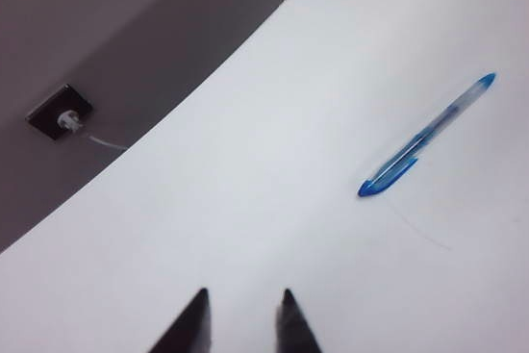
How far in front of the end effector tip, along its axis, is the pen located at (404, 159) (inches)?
8.7 in.
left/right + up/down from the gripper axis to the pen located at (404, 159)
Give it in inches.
3.8 in to the right, then 4.1 in down.
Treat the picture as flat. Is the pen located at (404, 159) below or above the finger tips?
Above.
